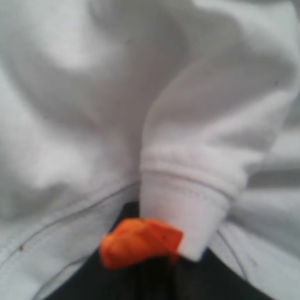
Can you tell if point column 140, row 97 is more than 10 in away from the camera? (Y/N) N.
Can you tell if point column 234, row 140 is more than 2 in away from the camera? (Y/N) Y.
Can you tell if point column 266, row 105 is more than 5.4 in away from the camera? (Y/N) N.
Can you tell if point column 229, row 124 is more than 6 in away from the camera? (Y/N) N.
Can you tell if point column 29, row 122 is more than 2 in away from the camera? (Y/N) Y.
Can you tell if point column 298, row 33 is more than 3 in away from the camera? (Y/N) Y.
